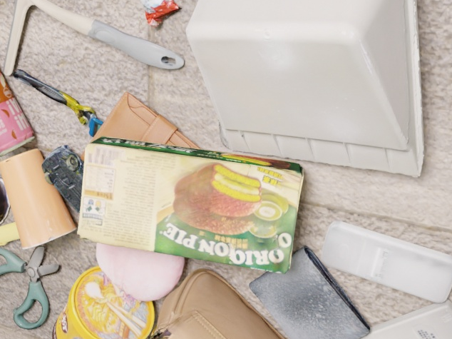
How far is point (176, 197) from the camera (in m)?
0.702
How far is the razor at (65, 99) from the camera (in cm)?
84.3
